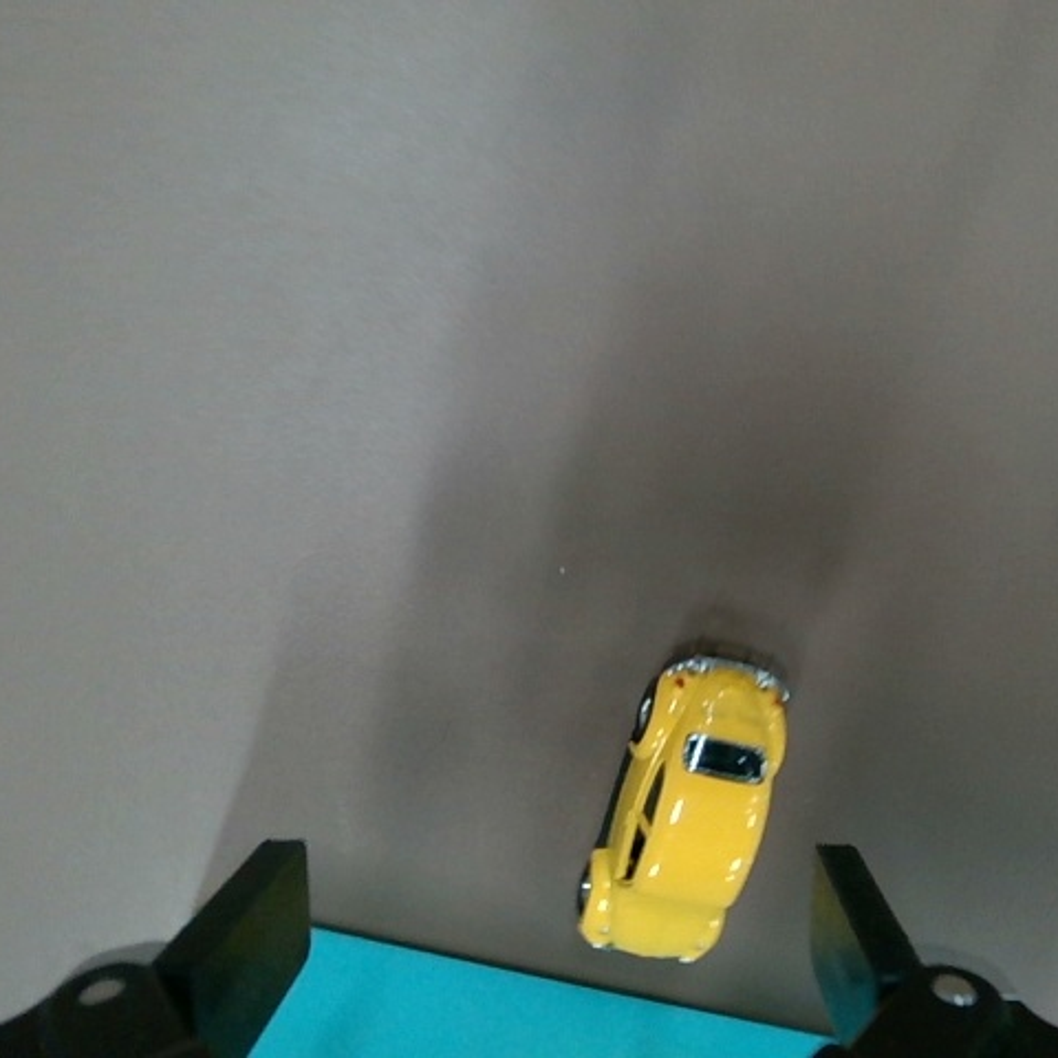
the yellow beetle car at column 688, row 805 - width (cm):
4.9
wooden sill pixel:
not visible
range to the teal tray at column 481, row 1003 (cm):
28.1
